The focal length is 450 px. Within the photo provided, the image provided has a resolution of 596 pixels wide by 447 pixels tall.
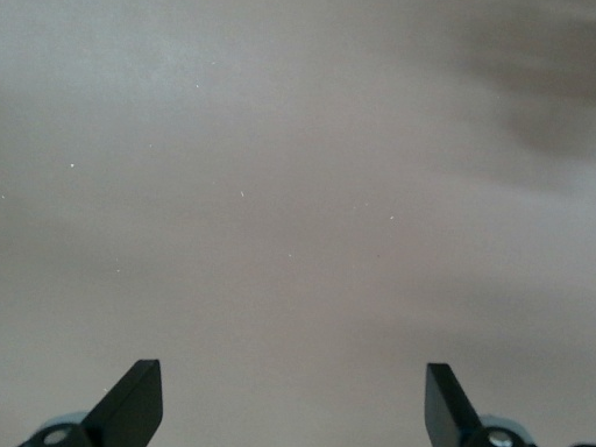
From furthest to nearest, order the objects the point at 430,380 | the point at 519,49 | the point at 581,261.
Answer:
the point at 581,261, the point at 519,49, the point at 430,380

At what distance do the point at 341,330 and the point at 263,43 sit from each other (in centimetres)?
37.6

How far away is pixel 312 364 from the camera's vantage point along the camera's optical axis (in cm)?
60.8

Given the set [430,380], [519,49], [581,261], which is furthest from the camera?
[581,261]

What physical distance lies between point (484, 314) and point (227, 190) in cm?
36.9

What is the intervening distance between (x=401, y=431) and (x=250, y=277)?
0.29 meters

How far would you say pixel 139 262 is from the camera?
60.5cm

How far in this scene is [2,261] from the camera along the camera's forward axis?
0.62 meters

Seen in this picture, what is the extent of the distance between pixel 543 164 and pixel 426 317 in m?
0.24

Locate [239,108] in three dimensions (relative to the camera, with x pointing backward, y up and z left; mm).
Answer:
(-558, 142, 72)

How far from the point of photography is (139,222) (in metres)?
0.59

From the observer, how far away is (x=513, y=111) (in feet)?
1.73

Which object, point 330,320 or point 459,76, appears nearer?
point 459,76

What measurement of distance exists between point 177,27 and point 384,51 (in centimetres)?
25.3

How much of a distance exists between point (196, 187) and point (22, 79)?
25.3cm

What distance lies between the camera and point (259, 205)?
1.893 feet

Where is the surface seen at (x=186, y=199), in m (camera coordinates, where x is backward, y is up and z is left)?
(-0.584, 0.031, 0.141)

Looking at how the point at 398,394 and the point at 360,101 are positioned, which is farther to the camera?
the point at 398,394

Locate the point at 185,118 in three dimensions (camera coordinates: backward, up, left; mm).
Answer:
(-566, 131, 139)

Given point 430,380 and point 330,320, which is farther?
point 330,320

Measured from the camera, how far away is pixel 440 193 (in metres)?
0.55

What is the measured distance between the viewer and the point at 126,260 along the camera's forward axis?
1.987 ft

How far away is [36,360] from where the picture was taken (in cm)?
64.2
